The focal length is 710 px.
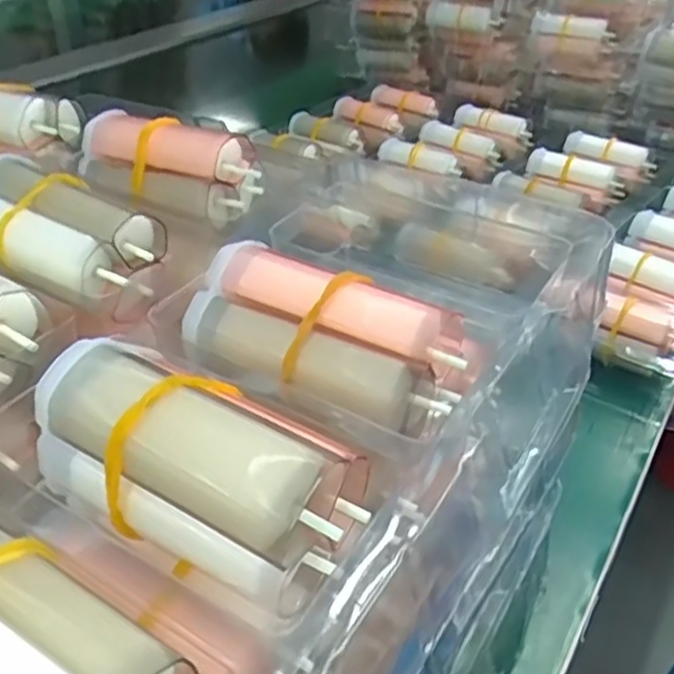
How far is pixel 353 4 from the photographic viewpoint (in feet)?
2.17

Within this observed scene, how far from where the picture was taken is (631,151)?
526 mm

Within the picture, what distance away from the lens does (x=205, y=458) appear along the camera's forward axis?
137mm

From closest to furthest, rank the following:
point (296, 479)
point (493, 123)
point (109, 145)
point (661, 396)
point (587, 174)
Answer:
point (296, 479) < point (109, 145) < point (661, 396) < point (587, 174) < point (493, 123)

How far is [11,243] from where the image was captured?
212 mm

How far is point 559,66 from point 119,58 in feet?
3.26

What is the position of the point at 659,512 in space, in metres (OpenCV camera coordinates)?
(0.489, 0.266, 1.071)

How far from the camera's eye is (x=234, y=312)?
179mm

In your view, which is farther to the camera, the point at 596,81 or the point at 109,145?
the point at 596,81

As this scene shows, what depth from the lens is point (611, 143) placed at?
0.53 m

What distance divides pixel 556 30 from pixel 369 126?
17.1 centimetres

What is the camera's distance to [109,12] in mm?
1378

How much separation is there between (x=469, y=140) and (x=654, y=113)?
0.576ft

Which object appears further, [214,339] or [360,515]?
[214,339]

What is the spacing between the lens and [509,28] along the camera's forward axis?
60.6cm

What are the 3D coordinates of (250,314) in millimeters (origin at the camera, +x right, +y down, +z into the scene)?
(-22, -6, 177)

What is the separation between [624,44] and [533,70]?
2.94 inches

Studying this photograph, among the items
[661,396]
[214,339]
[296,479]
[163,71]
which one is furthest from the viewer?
[163,71]

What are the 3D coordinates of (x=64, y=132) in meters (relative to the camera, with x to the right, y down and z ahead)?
(-0.113, -0.084, 0.291)

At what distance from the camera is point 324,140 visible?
562 millimetres

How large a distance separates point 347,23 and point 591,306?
0.56m

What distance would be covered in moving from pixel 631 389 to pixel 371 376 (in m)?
0.24
